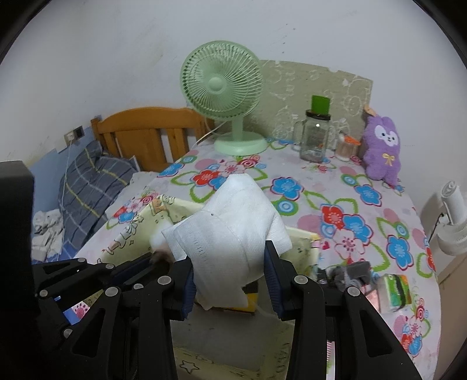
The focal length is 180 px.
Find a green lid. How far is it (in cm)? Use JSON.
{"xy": [320, 103], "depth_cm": 37.4}
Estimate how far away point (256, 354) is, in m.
0.142
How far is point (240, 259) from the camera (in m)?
0.095
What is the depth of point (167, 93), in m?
0.642
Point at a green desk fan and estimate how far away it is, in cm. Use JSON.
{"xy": [221, 75], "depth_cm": 33.6}
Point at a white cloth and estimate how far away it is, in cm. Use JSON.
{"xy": [222, 238], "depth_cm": 9.9}
